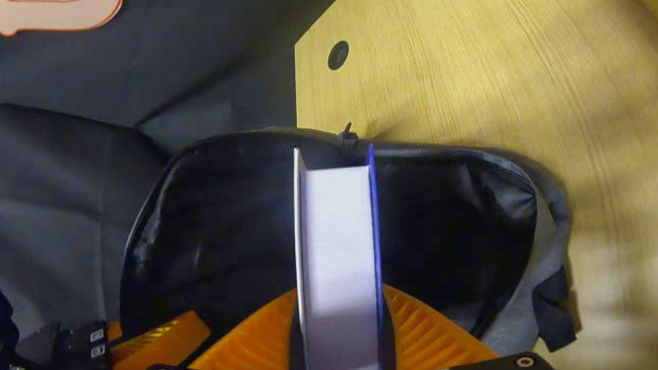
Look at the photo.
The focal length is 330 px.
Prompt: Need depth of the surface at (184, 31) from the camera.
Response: Roughly 51.8 centimeters.

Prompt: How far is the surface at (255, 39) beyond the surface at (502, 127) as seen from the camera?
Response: Roughly 32.9 centimeters.

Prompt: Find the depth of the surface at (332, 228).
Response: Roughly 14.2 centimeters.

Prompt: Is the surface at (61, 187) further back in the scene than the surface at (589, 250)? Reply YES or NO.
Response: YES.

